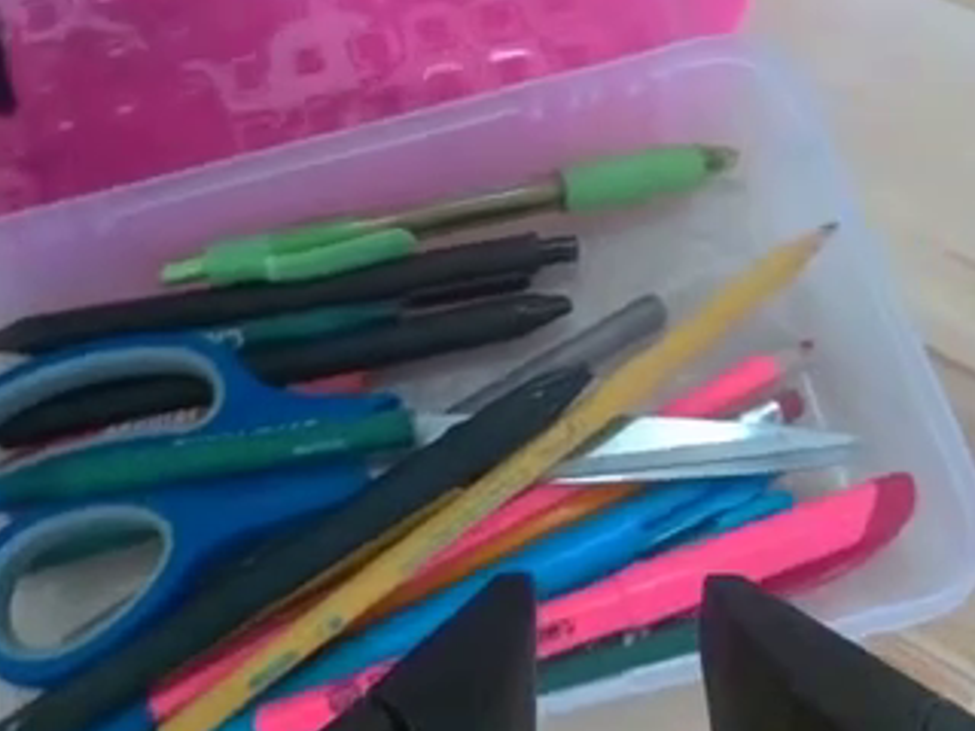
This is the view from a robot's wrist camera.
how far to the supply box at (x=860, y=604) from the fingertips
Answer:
approx. 118 millimetres
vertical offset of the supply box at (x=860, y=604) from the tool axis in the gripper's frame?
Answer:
50 millimetres down
